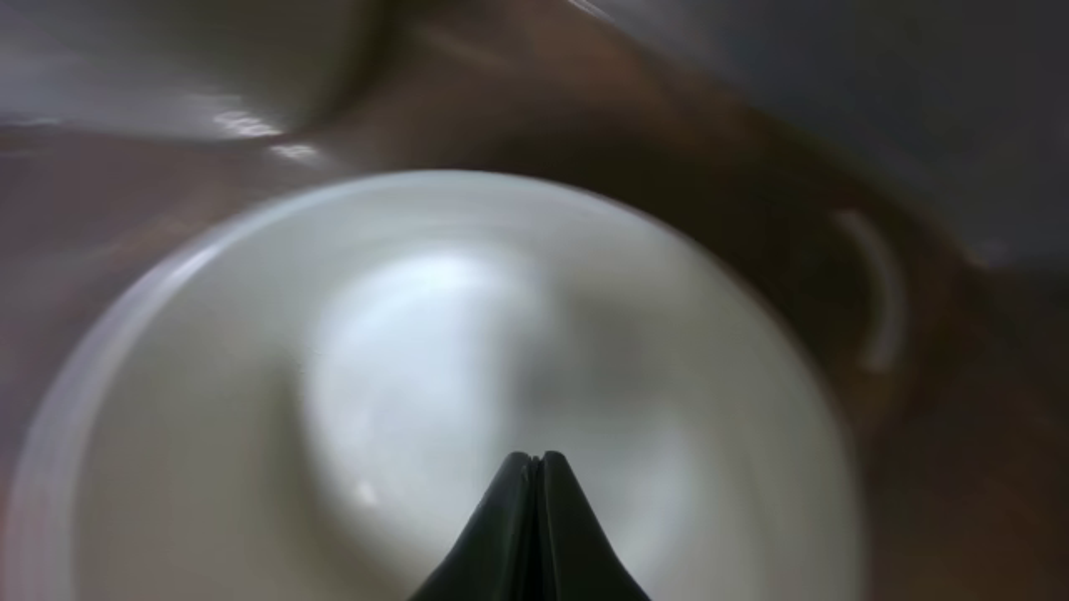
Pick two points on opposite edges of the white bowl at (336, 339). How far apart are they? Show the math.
Actual span ≈ 17.8 cm
Edge pixels: (54, 386), (819, 386)
Span in the image = 819 − 54 = 765 px
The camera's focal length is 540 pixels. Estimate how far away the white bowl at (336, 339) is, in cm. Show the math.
Distance = focal length × actual span ÷ span in the image = 540 × 17.8 ÷ 765 = 12.6 cm
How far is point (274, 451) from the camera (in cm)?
12.6
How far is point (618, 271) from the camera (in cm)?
12.1
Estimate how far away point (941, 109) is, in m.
0.12
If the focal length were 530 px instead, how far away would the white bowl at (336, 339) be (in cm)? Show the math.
Distance = focal length × actual span ÷ span in the image = 530 × 17.8 ÷ 765 = 12.3 cm
